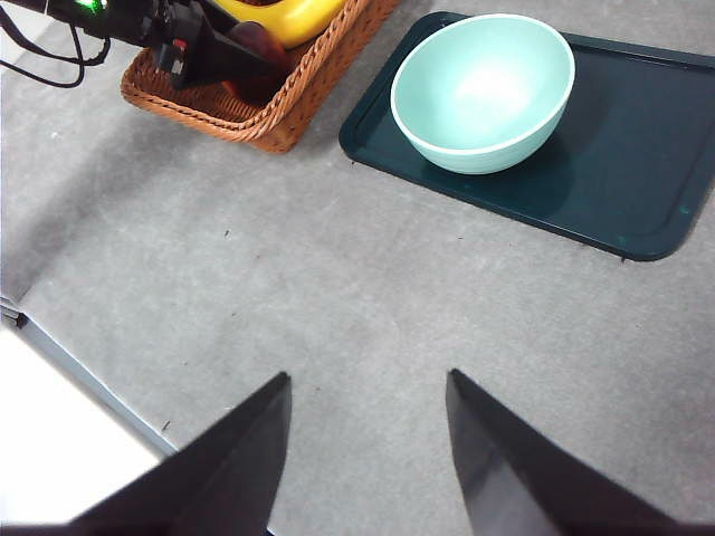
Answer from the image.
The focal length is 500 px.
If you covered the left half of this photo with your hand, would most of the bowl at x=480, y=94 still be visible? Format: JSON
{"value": "yes"}
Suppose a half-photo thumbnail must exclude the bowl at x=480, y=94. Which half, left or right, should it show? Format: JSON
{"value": "left"}
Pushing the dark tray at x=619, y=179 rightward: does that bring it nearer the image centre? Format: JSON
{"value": "no"}
